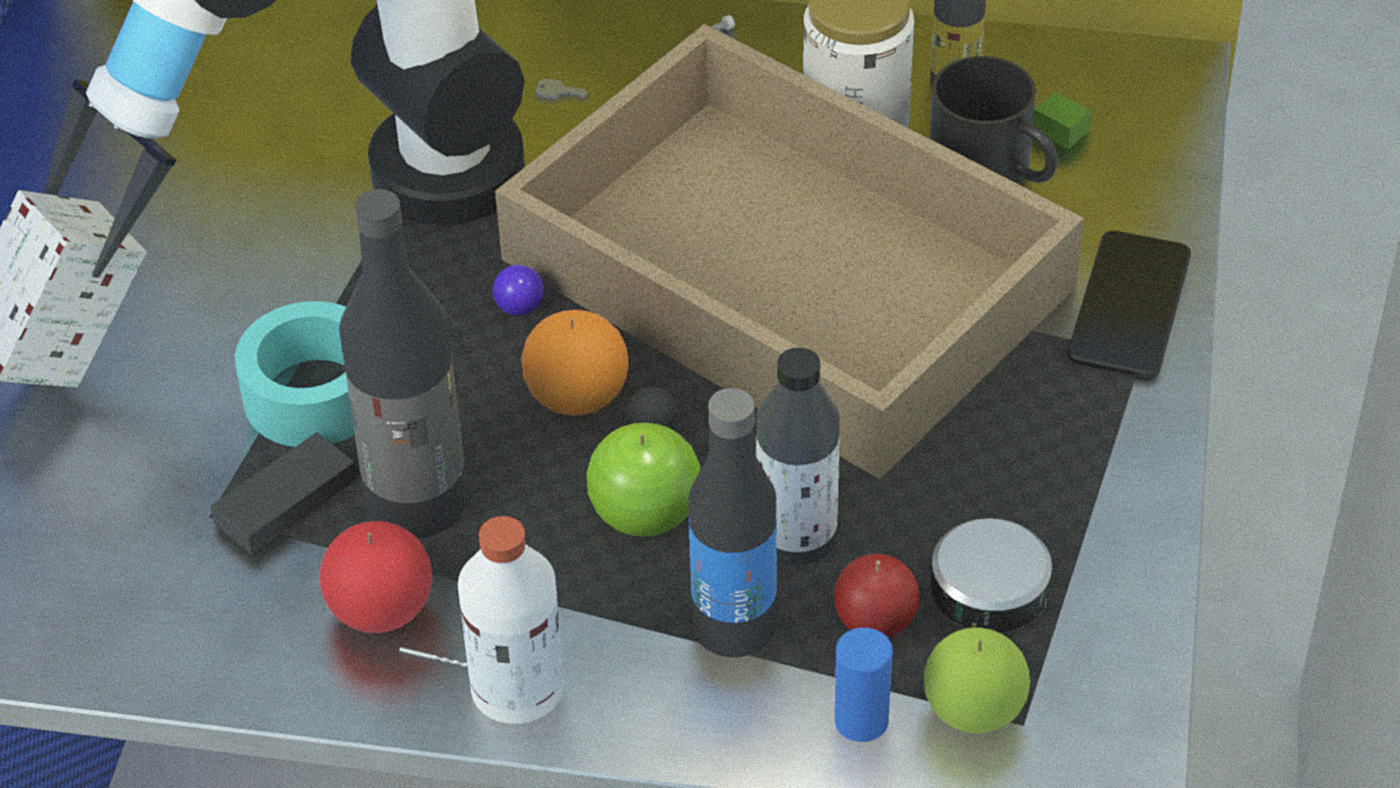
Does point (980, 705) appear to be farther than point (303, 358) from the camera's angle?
No

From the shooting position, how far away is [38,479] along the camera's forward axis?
85.41 inches

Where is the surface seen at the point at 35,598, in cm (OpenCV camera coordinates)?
(-48.2, 14.8, 209.1)

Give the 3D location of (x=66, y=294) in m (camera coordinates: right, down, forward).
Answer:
(-0.471, -0.074, 2.143)

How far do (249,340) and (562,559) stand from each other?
0.306 metres

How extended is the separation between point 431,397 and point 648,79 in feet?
1.462

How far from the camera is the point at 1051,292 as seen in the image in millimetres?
2254

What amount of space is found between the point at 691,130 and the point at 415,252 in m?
0.263

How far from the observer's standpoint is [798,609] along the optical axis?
207.1 cm

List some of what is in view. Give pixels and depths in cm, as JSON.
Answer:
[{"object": "mug", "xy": [990, 117], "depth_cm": 240.6}, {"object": "bottle", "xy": [733, 535], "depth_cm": 194.5}]

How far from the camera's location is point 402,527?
2.115m

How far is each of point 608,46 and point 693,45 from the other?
0.457 feet

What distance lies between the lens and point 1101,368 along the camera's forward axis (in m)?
2.226

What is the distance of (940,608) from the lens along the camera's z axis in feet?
6.761

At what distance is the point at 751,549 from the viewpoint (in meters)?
1.960

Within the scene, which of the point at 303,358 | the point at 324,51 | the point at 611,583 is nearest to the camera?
the point at 611,583

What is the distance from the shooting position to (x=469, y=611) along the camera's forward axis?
6.342 ft

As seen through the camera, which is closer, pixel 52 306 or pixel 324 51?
pixel 52 306
